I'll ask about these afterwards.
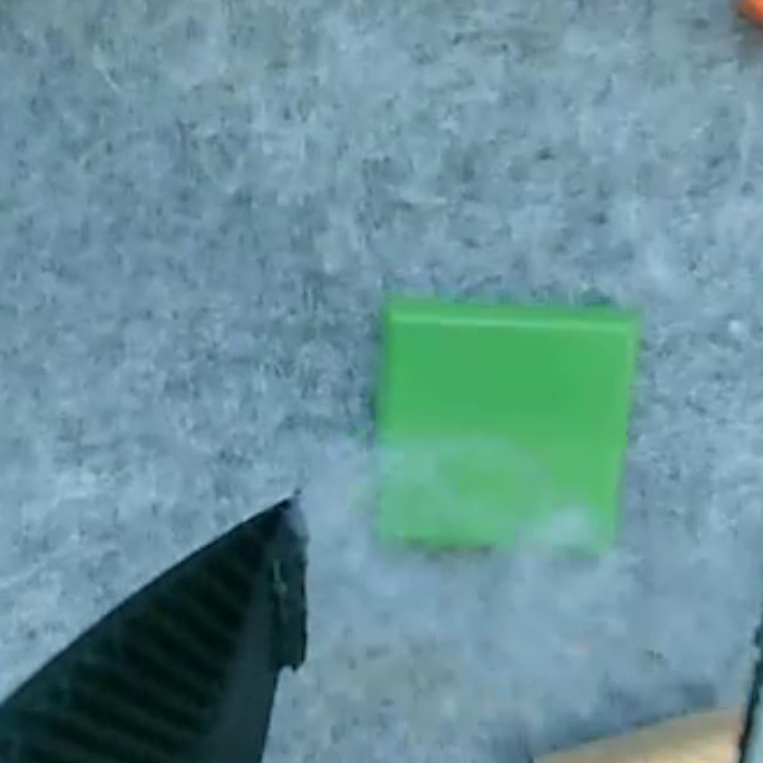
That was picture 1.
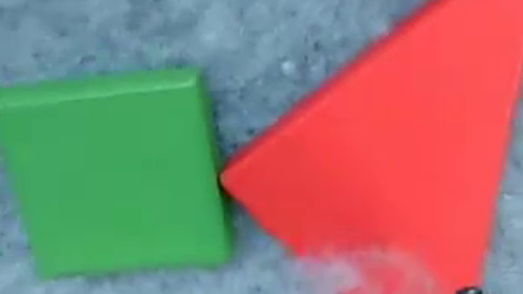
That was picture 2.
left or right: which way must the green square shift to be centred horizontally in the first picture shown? left
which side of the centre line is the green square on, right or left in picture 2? left
